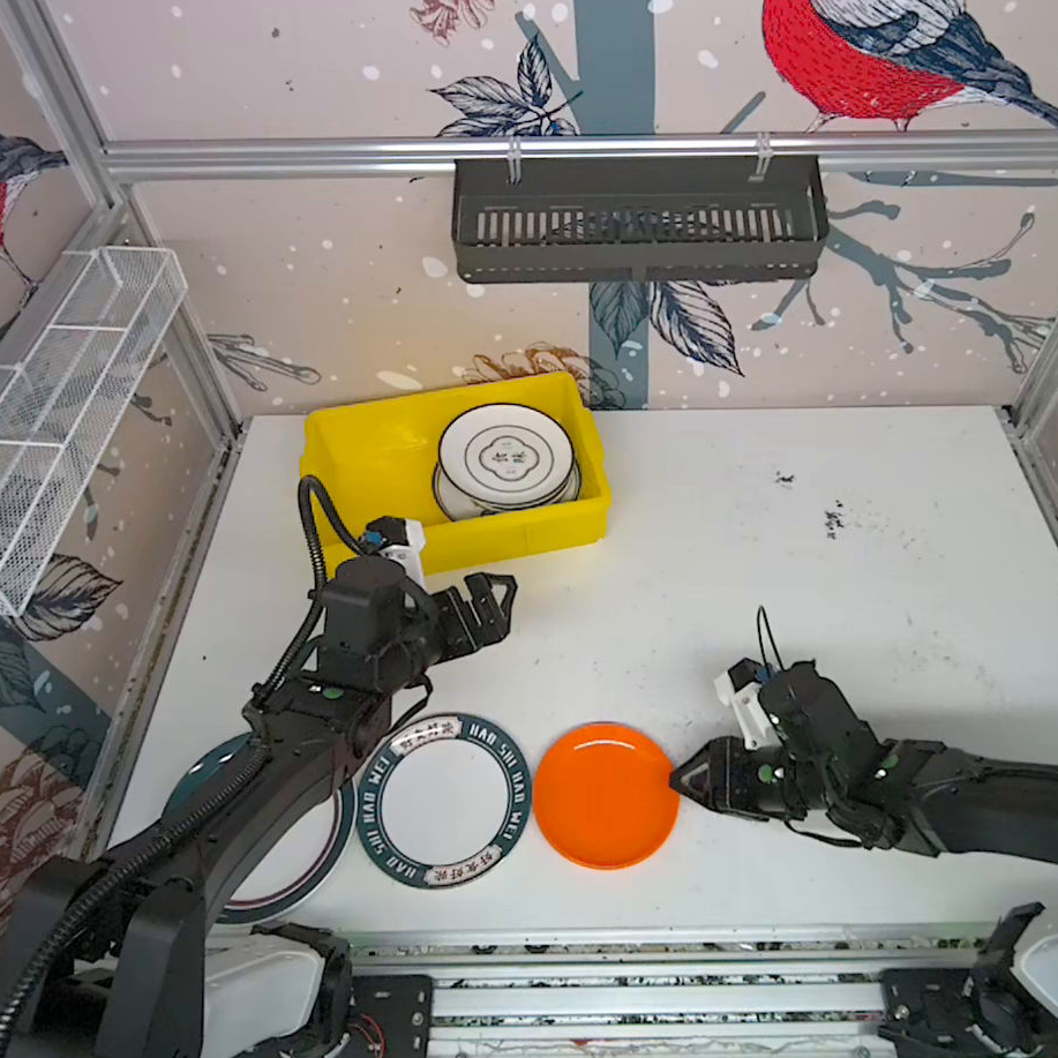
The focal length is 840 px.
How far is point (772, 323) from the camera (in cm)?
119.6
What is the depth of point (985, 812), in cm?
57.5
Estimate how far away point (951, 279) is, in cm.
112.9
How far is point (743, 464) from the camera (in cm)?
120.0
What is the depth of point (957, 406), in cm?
127.8
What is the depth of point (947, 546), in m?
1.10
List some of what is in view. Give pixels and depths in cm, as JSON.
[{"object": "cream plate", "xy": [458, 503], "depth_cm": 110.7}, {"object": "white plate black clover pattern", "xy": [500, 452], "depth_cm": 112.9}, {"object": "orange plate", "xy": [599, 802], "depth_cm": 86.7}, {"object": "white plate green lettered rim", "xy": [448, 785], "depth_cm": 89.0}, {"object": "black hanging basket", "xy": [637, 220], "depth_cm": 108.7}]
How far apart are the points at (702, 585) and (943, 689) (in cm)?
30.3
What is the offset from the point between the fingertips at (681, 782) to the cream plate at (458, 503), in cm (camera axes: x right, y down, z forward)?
-26.5, -28.3, 24.6
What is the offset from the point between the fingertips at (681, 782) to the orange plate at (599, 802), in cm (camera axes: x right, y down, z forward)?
-8.4, 2.2, 0.6
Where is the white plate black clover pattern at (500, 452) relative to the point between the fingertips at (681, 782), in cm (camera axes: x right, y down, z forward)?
-21.3, -35.1, 26.9
